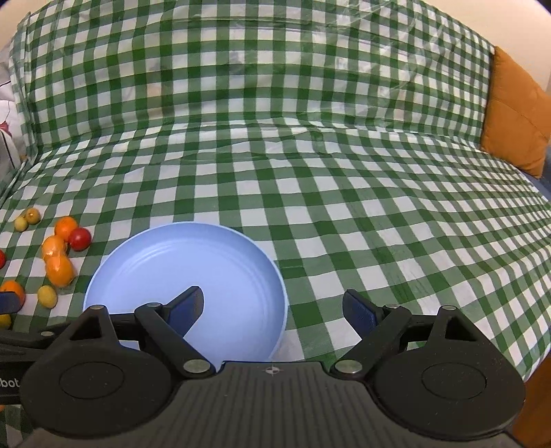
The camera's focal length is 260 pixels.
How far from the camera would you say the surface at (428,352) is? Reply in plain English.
Close to 56mm.
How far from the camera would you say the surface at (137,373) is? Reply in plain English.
Close to 49mm.
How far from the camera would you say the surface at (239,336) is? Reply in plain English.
Close to 218mm.
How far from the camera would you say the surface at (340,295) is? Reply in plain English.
Close to 259mm.
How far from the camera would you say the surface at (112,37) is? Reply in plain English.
Close to 350mm.
